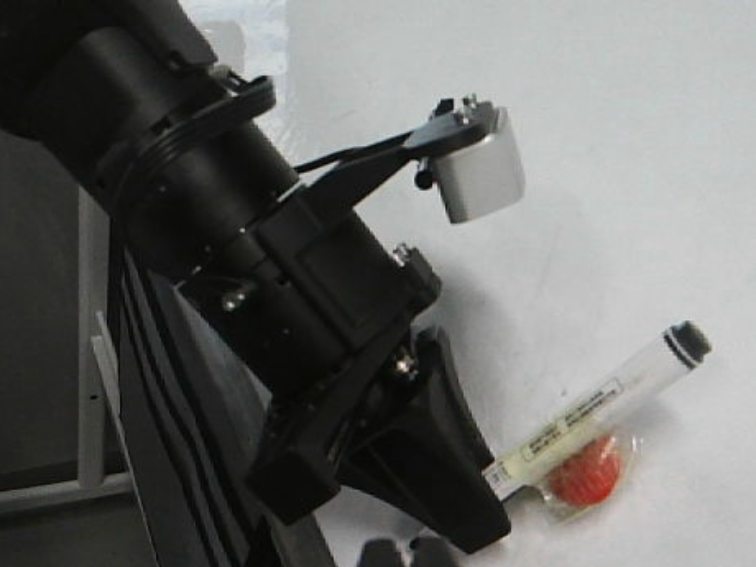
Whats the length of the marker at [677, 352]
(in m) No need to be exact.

Best guess, 0.09 m.

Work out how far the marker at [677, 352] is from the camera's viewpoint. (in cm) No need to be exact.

Its depth is about 27 cm.

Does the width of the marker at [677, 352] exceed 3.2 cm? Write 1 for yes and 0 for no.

0

